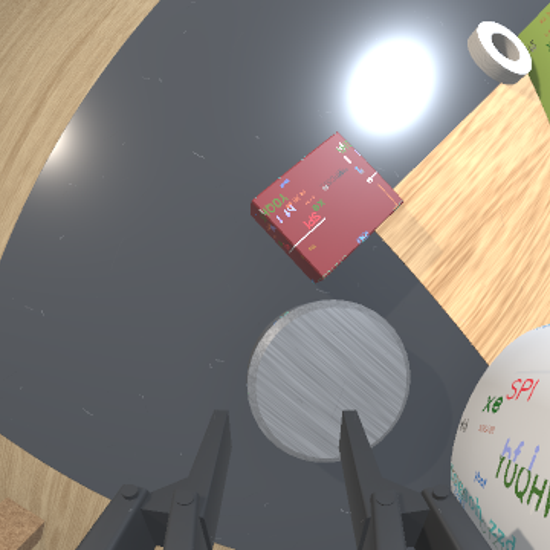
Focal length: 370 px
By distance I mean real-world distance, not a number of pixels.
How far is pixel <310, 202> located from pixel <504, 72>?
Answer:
about 22.0cm
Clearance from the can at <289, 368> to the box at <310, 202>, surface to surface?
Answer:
about 1.1cm
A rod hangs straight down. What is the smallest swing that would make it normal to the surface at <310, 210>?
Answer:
about 0 deg
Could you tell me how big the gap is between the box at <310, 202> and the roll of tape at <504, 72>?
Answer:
about 17.2cm
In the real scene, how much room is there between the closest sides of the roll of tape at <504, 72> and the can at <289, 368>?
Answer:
about 23.6cm
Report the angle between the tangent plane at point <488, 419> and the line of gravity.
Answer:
about 10 deg
